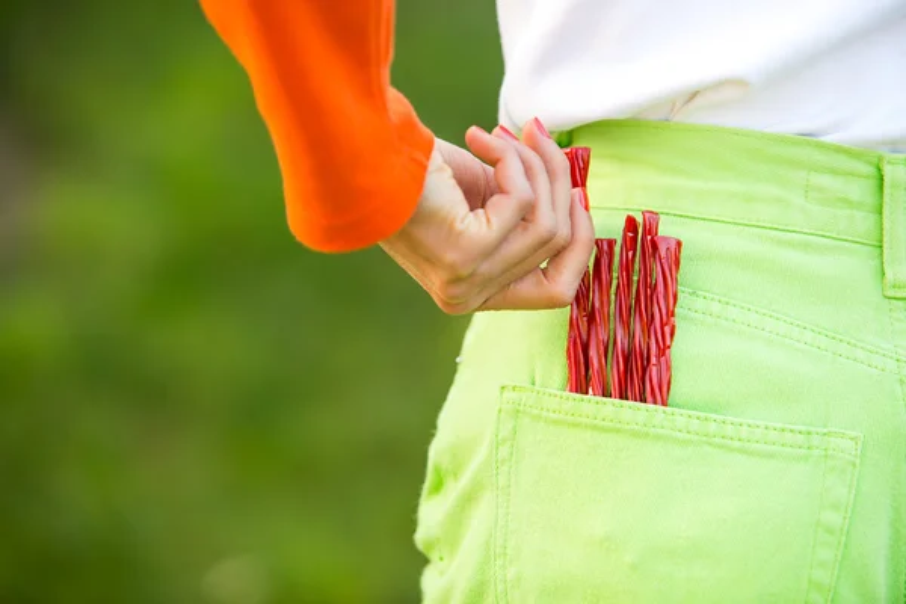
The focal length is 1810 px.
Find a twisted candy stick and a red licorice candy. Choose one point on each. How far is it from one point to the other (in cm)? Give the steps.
Twisted candy stick: at (583, 289), depth ≈ 73.7 cm
Red licorice candy: at (642, 308), depth ≈ 72.2 cm
Gap in the image plane ≈ 2.4 cm
Depth gap = 73.7 - 72.2 = 1.5 cm
Total distance = √(gap in the image plane² + depth gap²) = √(2.4² + 1.5²) = 2.8 cm
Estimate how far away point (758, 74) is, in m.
0.709
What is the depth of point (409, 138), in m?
0.657
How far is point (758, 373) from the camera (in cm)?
70.3
